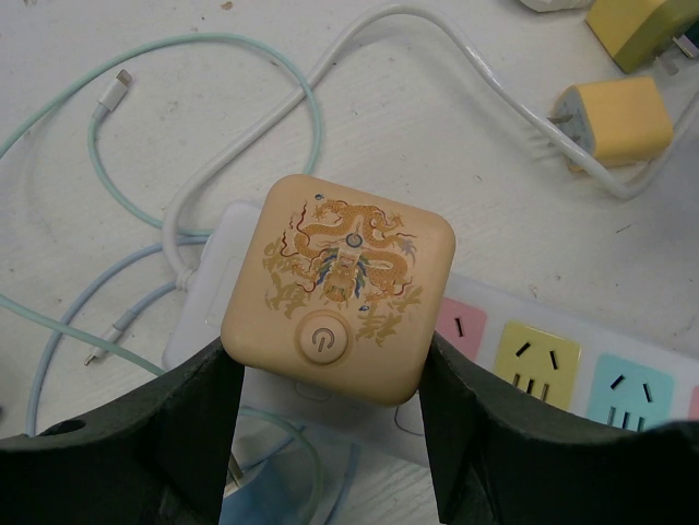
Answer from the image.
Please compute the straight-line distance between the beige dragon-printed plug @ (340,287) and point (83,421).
0.062 m
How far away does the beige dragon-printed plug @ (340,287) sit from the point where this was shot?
0.112 m
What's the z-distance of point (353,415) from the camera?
0.163 m
